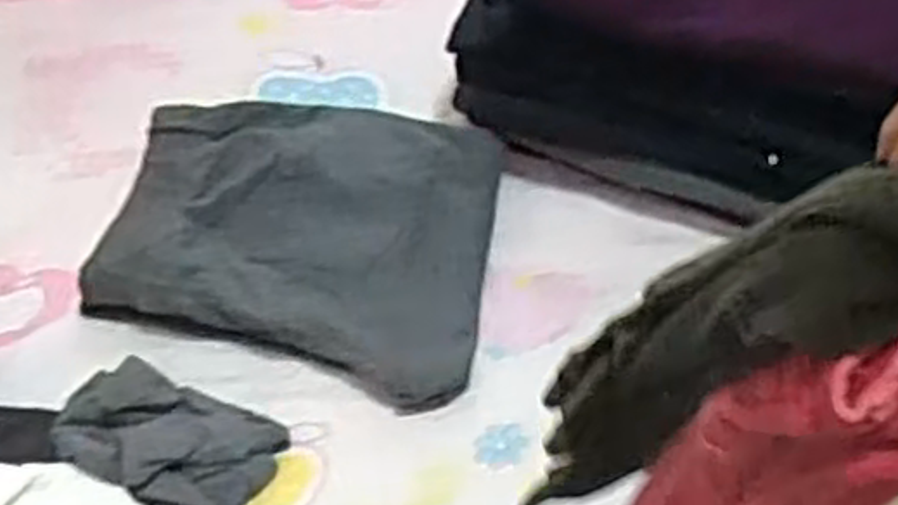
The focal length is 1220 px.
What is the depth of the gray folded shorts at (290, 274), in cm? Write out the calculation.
Opposite edges: (98, 241), (475, 356)
Physical size ≈ 30.7 cm
Apparent size = √((475 - 98)² + (356 - 241)²) = 394 px
Depth = focal length · physical size / apparent size = 1220 · 30.7 / 394 = 95.1 cm
